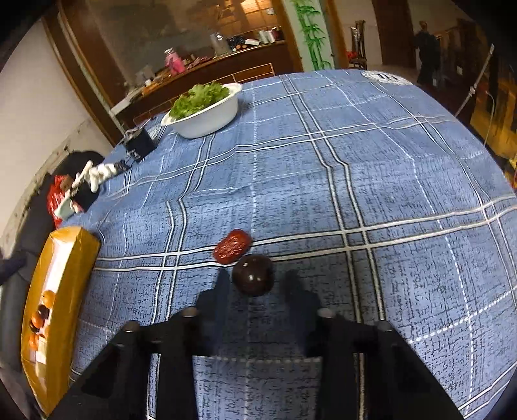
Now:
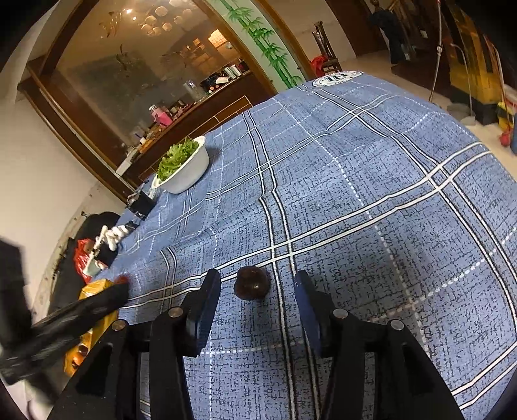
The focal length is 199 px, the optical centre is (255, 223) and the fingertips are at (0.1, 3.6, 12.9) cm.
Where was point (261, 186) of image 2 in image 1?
[317, 155]
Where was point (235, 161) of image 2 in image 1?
[273, 119]
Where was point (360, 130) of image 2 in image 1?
[425, 138]
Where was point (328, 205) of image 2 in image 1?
[402, 202]
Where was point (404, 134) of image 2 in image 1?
[464, 161]
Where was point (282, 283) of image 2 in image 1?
[359, 279]
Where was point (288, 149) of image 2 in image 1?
[346, 126]
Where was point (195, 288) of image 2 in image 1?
[219, 265]
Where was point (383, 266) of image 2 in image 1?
[451, 278]
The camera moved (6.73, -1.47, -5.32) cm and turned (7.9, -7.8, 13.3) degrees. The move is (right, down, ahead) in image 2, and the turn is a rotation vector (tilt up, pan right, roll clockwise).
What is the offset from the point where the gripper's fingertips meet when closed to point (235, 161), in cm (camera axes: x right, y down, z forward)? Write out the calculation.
In image 1: (273, 119)
Lens distortion: large, but it mostly cancels out here
With the camera's turn undone = (273, 119) rotated by (-7.9, 7.8, -13.3) degrees = (278, 146)
Parallax in x = 278 - 235 = 43 px
Pixels from centre = 278 - 255 = 23 px
Depth = (focal length * move right - pixels from centre * move ahead) / parallax = (199 * 6.73 - 23 * (-5.32)) / 43 = (1339.27 - (-122.36)) / 43 = 1461.63 / 43 = 34.0 cm
Right of the camera ≈ -3.6 cm
Down from the camera ≈ -10.9 cm
Offset = (right, down, depth) - fingertips = (-3.6, -10.9, 34.0) - (0.1, 3.6, 12.9) = (-3.7, -14.5, 21.1) cm
Would closing now pinch that exact spot? no
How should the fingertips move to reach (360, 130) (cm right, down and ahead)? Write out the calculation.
In image 1: (425, 138)
Lens distortion: too large to triangulate
Depth by eye ≈ 19.3 cm
Right of the camera ≈ 12.5 cm
Down from the camera ≈ -11.0 cm
Offset = (right, down, depth) - fingertips = (12.5, -11.0, 19.3) - (0.1, 3.6, 12.9) = (12.4, -14.6, 6.4) cm
Would closing now pinch that exact spot? no
